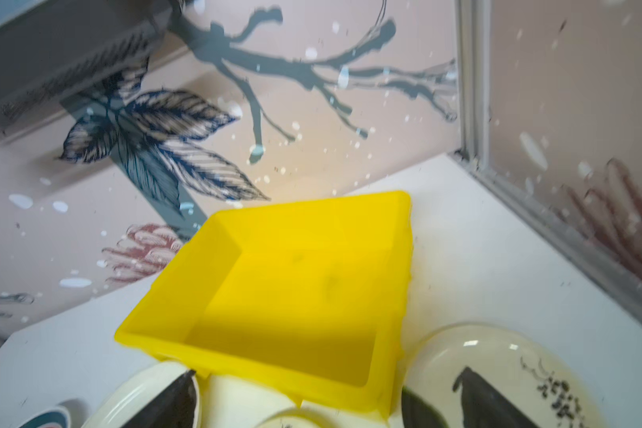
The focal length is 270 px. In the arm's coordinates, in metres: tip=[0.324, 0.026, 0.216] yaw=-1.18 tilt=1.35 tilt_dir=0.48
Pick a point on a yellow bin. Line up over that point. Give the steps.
Yellow bin: at (276, 302)
Where the gripper would land: below the image
Error right in the image ≈ -0.162 m
Error up in the image ≈ 0.213 m
Image right, in the arm's axes = (cos(yaw), sin(yaw)) = (cos(-1.18), sin(-1.18)) = (0.381, -0.925)
Image up, in the arm's axes = (-sin(yaw), cos(yaw)) = (0.925, 0.381)
Move = error right · image right + error up · image up = -0.162 · (0.381, -0.925) + 0.213 · (0.925, 0.381) = (0.135, 0.231) m
Goal = tip + move = (0.324, 0.026) + (0.135, 0.231) = (0.459, 0.257) m
Length of the move = √(0.135² + 0.231²) = 0.268 m
Already lined up (within 0.02 m)? 0.268 ≥ 0.02, so no
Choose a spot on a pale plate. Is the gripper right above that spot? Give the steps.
Pale plate: at (518, 392)
Where the gripper would land: below the image
Error right in the image ≈ 0.104 m
Error up in the image ≈ 0.056 m
Image right, in the arm's axes = (cos(yaw), sin(yaw)) = (cos(-1.18), sin(-1.18)) = (0.381, -0.925)
Image up, in the arm's axes = (-sin(yaw), cos(yaw)) = (0.925, 0.381)
Move = error right · image right + error up · image up = 0.104 · (0.381, -0.925) + 0.056 · (0.925, 0.381) = (0.091, -0.075) m
Goal = tip + move = (0.324, 0.026) + (0.091, -0.075) = (0.415, -0.049) m
Length of the move = √(0.091² + (-0.075)²) = 0.118 m
Lined up (within 0.02 m)? 0.118 ≥ 0.02, so no
